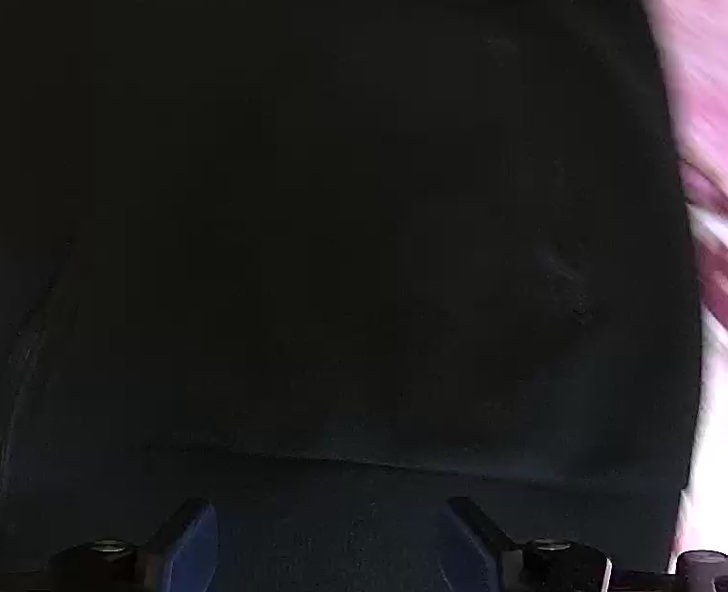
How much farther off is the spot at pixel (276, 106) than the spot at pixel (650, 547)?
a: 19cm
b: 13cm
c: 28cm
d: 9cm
d

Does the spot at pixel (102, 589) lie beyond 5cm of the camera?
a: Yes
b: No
a

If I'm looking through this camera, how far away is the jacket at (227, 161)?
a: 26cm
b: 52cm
a

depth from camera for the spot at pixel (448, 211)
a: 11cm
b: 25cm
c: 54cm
b

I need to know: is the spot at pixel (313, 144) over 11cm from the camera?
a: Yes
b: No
a

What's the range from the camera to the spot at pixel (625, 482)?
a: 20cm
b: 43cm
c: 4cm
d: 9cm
a

